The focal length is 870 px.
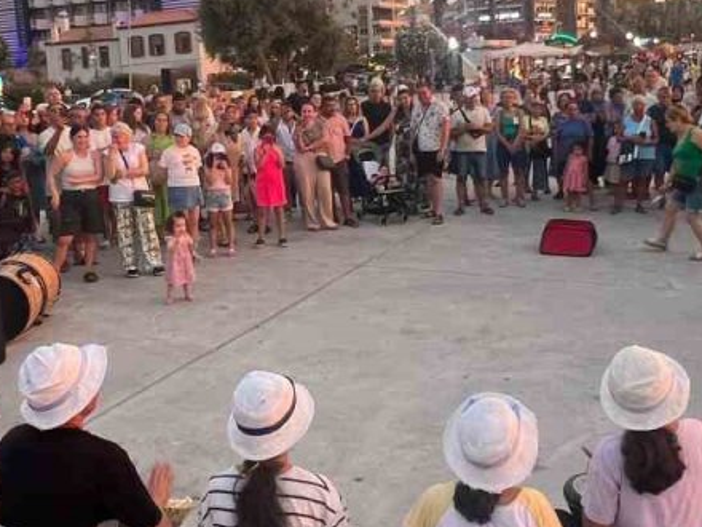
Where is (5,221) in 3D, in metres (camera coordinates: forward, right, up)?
(9.53, -3.77, 0.48)

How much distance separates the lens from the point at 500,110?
42.7 feet

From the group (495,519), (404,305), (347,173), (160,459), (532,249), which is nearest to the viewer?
(495,519)

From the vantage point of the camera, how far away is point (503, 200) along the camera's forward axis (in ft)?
44.2

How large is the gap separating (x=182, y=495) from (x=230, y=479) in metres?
2.33

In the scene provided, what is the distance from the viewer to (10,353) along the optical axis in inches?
300

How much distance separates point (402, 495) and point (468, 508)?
2238mm

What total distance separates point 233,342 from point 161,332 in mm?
771

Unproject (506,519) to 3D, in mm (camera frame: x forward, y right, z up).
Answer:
(2765, 480, -781)

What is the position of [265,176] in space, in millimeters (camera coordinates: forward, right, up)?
(11218, -1104, 1148)

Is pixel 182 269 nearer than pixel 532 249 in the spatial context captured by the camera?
Yes

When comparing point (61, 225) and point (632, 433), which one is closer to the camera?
point (632, 433)

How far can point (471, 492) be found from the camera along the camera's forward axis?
2774 mm

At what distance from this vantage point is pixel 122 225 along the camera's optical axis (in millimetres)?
9962

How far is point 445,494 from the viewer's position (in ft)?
9.50

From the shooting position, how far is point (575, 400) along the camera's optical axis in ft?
20.0

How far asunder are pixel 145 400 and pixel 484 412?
421cm

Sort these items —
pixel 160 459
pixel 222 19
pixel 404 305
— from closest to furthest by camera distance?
pixel 160 459
pixel 404 305
pixel 222 19

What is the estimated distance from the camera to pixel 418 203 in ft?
42.5

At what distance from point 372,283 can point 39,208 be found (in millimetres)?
5054

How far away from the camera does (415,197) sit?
1294 centimetres

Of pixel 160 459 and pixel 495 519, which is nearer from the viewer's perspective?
pixel 495 519

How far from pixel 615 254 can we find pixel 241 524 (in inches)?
314
